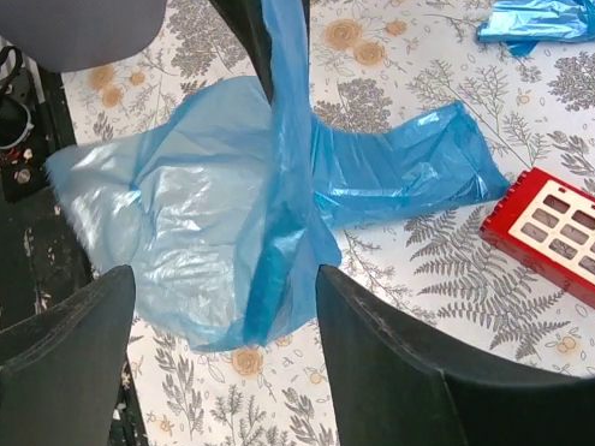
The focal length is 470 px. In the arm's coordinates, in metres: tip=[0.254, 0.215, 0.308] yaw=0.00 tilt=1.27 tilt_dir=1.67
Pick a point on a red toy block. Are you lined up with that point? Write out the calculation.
Red toy block: pixel (553, 227)
Where the gripper would land if lowered straight down: (331, 358)
Offset right in the image ≈ 0.179 m
Offset up in the image ≈ 0.087 m
Image right, in the arm's axes = (cos(yaw), sin(yaw)) = (cos(0.00), sin(0.00)) = (1.000, 0.000)
Image up, in the arm's axes = (-sin(yaw), cos(yaw)) = (0.000, 1.000)
Move = offset right × image right + offset up × image up = 0.179 × (1.000, 0.000) + 0.087 × (0.000, 1.000) = (0.179, 0.087) m
Goal = tip + move = (0.254, 0.215) + (0.179, 0.087) = (0.433, 0.302) m
Distance to move = √(0.179² + 0.087²) = 0.199 m
Lined up (within 0.02 m)? 0.199 ≥ 0.02, so no
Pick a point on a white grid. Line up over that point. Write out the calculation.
White grid: pixel (577, 203)
Where the gripper would land if lowered straight down: (331, 358)
Offset right in the image ≈ 0.198 m
Offset up in the image ≈ 0.104 m
Image right, in the arm's axes = (cos(yaw), sin(yaw)) = (cos(0.00), sin(0.00)) = (1.000, 0.000)
Image up, in the arm's axes = (-sin(yaw), cos(yaw)) = (0.000, 1.000)
Move = offset right × image right + offset up × image up = 0.198 × (1.000, 0.000) + 0.104 × (0.000, 1.000) = (0.198, 0.104) m
Goal = tip + move = (0.254, 0.215) + (0.198, 0.104) = (0.452, 0.319) m
Distance to move = √(0.198² + 0.104²) = 0.224 m
Lined up before the move (within 0.02 m)? 0.224 ≥ 0.02, so no
